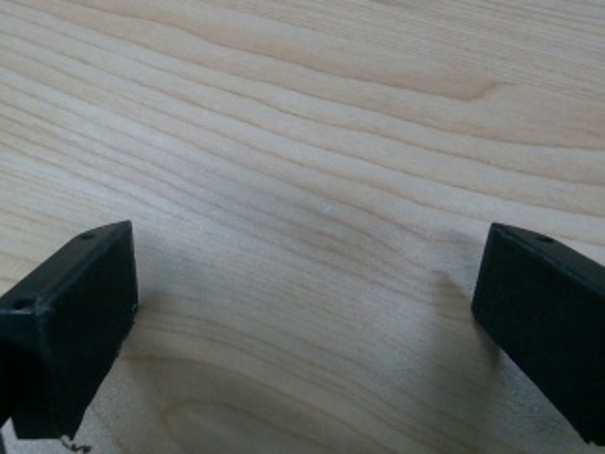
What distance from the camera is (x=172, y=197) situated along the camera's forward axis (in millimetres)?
114

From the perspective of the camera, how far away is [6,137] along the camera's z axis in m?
0.119

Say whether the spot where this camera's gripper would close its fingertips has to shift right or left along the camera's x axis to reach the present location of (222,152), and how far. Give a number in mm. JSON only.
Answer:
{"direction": "left", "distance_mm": 22}

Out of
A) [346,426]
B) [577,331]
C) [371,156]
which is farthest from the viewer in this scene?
[371,156]

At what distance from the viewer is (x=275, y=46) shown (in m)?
0.143

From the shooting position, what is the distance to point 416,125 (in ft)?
0.432

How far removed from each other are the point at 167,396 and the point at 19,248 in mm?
57

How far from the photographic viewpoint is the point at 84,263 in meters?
0.068

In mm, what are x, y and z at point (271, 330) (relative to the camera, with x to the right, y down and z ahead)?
(-8, 26, 102)

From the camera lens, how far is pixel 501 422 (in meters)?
0.099

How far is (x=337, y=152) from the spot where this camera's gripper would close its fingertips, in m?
0.033

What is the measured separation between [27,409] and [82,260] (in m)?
0.025

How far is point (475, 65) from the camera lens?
0.145m

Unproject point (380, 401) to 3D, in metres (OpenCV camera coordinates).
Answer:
(0.018, 0.041, 0.098)

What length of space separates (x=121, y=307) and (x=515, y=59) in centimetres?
14.8

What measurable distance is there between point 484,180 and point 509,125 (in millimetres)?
24

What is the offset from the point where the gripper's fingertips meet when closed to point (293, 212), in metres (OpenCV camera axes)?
(-0.001, -0.010, 0.002)

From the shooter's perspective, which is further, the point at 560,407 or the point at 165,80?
the point at 165,80

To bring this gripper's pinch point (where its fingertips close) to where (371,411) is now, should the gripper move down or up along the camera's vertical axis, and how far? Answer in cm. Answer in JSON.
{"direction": "down", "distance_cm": 3.7}

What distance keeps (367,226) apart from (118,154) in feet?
0.250

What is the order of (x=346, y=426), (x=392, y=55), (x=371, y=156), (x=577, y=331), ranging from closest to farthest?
(x=577, y=331), (x=346, y=426), (x=371, y=156), (x=392, y=55)

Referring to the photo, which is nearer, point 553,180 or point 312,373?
point 312,373

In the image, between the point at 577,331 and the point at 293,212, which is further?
the point at 293,212

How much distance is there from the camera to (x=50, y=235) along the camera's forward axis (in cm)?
10.7

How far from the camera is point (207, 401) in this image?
3.74 inches

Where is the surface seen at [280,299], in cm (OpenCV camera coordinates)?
(-0.6, 1.9, 10.5)
